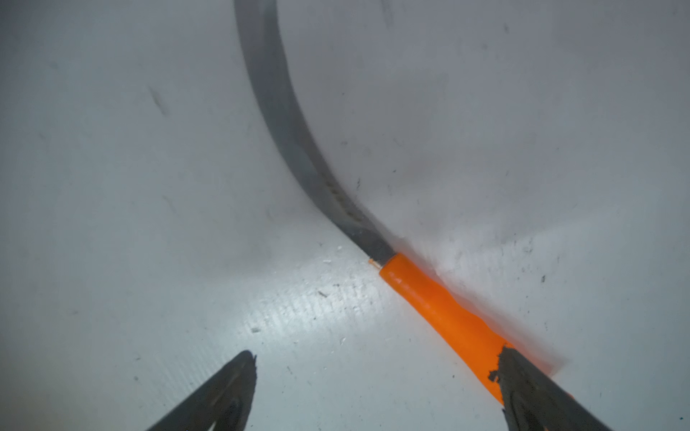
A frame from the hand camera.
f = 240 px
Q: How far should the fingers shift up or down, in the wrist frame, to be in line with the grey-bladed sickle @ (264, 27)? No need to be exact.
A: 11 centimetres up
Q: Hey, is the orange-handled sickle @ (463, 329) within 9 centimetres of your fingertips right now? Return a boolean.
A: true
Q: How far do I shift left or right to line up with the grey-bladed sickle @ (264, 27)? No need to be exact.
A: 4 centimetres to the left
Q: What is the distance between the camera and the grey-bladed sickle @ (264, 27)? No need to be exact.
A: 9 centimetres
